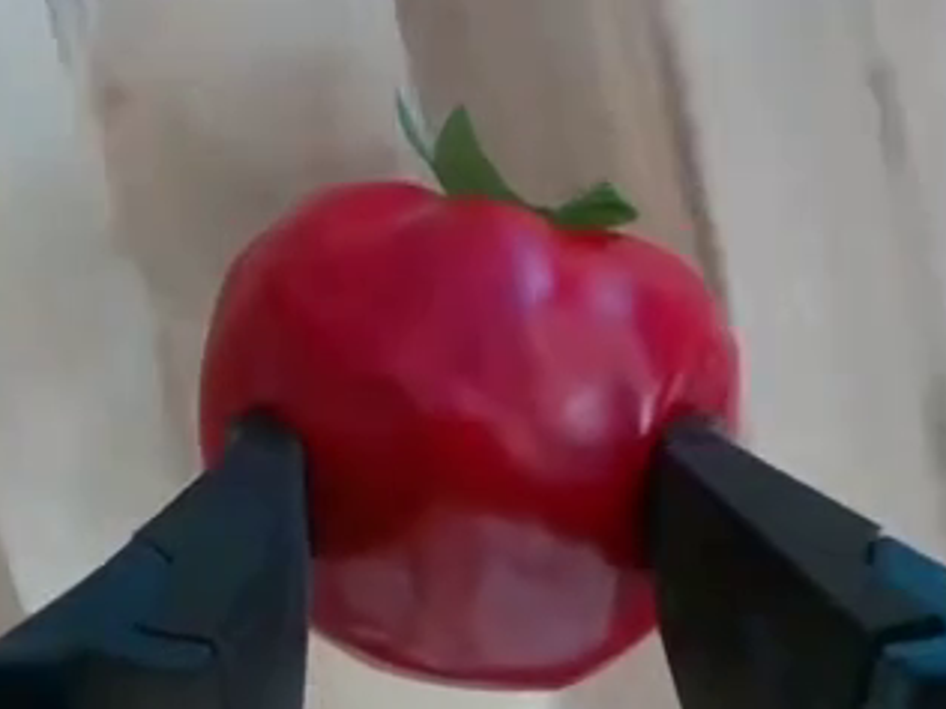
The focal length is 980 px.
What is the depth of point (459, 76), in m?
0.15
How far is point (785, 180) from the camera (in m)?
0.16
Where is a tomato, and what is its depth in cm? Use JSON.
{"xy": [474, 339], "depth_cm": 10.1}
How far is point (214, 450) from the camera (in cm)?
11.5
